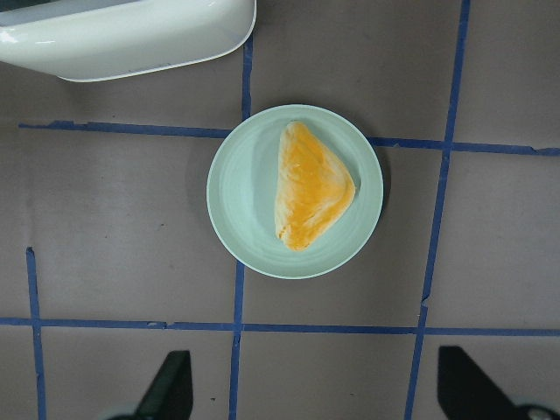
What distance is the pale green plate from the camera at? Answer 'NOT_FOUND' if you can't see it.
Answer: Around 46.6 cm.
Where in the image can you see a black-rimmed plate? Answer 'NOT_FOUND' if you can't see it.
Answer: NOT_FOUND
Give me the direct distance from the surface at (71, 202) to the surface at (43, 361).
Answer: Around 21.0 cm.
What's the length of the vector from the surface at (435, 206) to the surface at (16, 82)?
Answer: Around 49.4 cm.
